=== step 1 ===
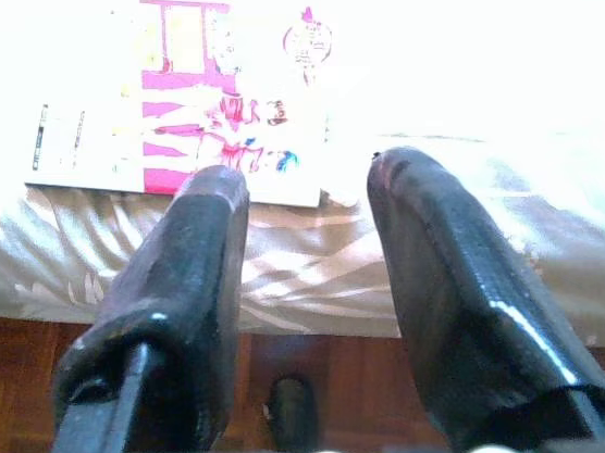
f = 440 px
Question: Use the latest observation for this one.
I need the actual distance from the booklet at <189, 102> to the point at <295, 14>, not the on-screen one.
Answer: 10.0 cm

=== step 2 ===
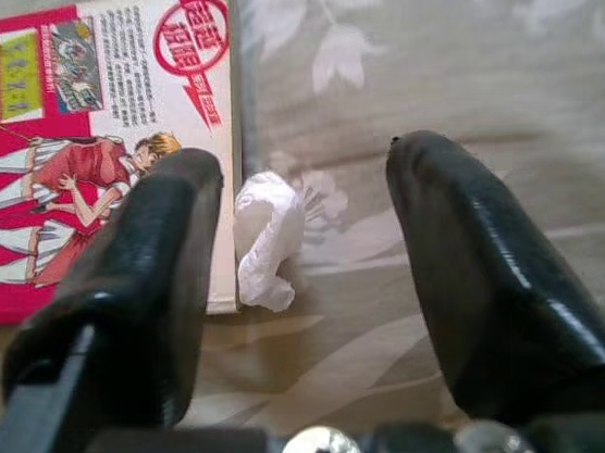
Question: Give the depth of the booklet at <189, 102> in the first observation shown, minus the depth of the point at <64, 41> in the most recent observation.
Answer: 10.4 cm

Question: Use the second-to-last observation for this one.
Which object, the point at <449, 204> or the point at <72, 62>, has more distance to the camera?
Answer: The point at <72, 62>

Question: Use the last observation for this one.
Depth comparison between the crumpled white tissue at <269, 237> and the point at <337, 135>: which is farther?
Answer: The point at <337, 135>

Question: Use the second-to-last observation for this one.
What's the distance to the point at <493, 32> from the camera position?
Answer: 31.6 cm

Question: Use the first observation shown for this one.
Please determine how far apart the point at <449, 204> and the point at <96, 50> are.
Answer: 32.8 cm

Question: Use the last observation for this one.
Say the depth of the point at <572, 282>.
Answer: 6.0 cm

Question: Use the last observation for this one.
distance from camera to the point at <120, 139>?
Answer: 18.7 cm

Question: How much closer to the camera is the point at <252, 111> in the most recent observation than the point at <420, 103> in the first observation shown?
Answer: 12.8 cm

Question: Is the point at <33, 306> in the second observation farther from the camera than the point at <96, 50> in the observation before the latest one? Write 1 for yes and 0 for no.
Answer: 0

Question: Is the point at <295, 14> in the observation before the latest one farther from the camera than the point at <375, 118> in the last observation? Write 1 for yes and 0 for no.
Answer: 1

